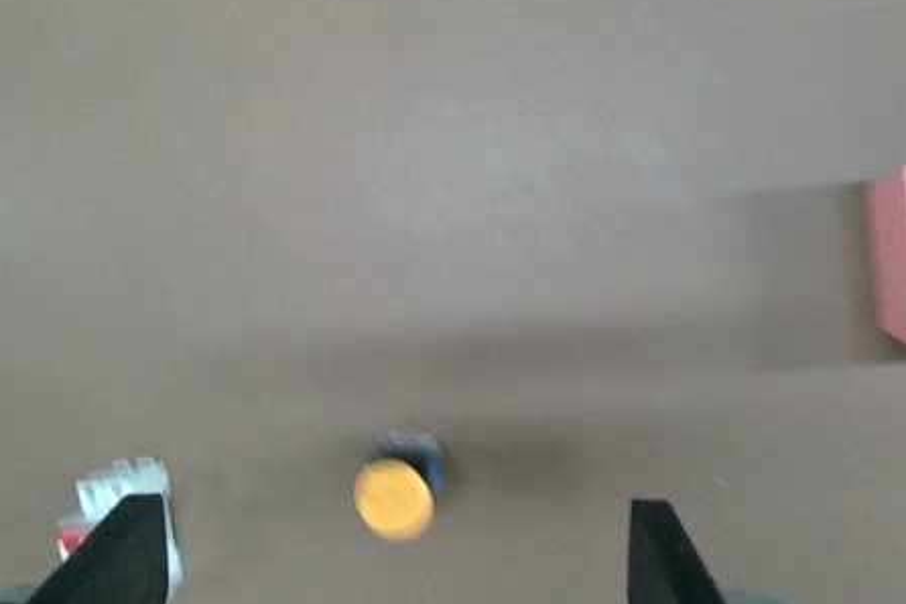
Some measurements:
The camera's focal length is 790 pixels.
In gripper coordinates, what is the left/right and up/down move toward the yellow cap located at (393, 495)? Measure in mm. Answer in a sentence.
The gripper should go 22 mm to the left and 113 mm down.
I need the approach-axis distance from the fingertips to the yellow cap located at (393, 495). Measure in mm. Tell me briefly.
About 253 mm, forward only.
